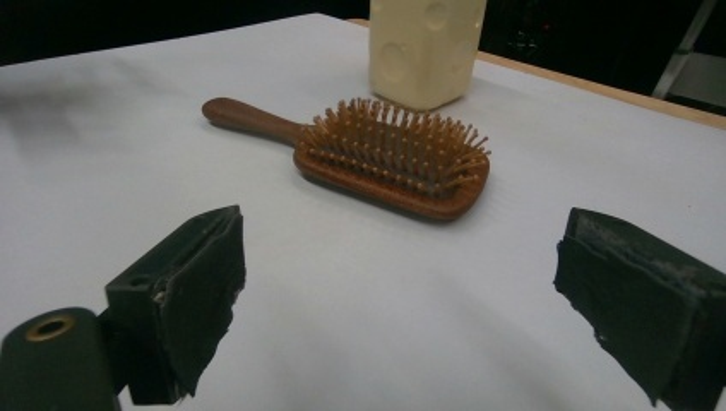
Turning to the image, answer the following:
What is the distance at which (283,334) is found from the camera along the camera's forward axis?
0.167 metres

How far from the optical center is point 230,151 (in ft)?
0.950

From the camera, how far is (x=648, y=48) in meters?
1.400

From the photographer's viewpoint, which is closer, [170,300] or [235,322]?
[170,300]

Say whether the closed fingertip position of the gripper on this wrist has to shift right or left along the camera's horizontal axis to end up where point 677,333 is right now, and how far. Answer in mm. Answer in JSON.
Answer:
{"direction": "right", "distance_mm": 42}

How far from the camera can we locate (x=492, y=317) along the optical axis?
0.575ft

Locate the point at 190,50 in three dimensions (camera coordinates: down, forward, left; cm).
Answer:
(-20.2, 48.4, 22.4)

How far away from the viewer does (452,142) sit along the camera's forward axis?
24.1 cm

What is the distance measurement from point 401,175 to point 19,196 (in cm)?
24.9

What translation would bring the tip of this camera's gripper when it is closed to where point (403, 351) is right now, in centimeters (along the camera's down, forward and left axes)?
(5.7, 4.8, -0.9)

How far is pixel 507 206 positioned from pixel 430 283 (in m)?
0.087

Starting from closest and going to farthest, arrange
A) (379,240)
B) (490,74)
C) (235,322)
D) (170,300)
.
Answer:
(170,300), (235,322), (379,240), (490,74)

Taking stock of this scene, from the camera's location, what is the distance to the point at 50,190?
0.810ft

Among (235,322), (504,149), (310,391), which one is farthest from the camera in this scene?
(504,149)

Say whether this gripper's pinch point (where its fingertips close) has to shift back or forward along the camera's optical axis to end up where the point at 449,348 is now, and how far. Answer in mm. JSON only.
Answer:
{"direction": "forward", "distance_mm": 50}

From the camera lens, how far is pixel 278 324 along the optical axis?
171 millimetres

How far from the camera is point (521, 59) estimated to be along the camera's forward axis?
5.617 ft

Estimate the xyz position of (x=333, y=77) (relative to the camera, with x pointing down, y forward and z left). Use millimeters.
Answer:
(-141, 414, 33)

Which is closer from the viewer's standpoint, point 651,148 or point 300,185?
point 300,185

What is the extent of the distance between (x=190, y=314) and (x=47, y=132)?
0.341m

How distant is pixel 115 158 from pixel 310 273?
195 millimetres

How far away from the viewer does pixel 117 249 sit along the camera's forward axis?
0.676 ft

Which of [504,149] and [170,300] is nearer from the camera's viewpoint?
[170,300]

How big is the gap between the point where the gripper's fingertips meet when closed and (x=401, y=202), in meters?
0.115

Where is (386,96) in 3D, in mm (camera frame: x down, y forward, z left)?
(-104, 358, -23)

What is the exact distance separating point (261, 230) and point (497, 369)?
0.471 feet

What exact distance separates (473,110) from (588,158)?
4.31 inches
